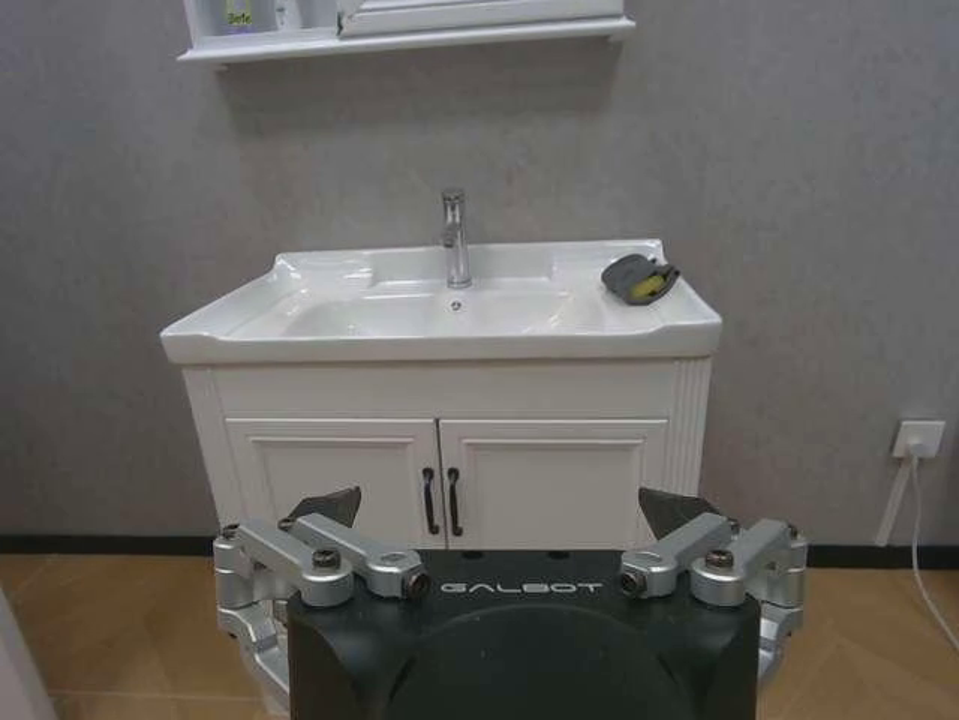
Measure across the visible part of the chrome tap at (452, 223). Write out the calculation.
True span ≈ 19.1 cm
Endpoints: (450, 189), (458, 288)
Span in the image = √((458 − 450)² + (288 − 189)²) = 99 px
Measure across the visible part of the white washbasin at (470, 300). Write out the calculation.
True span ≈ 78.7 cm
Endpoints: (208, 305), (698, 297)
Span in the image = √((698 − 208)² + (305 − 297)²) = 490 px
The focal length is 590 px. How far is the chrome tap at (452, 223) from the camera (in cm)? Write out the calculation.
Distance = focal length × true span / span in the image = 590 × 19.1 / 99 = 113.8 cm
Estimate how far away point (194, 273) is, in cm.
128.9
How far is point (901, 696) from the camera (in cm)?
111.8
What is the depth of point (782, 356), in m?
1.254
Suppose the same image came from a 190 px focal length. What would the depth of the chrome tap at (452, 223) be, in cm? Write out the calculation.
Distance = focal length × true span / span in the image = 190 × 19.1 / 99 = 36.7 cm
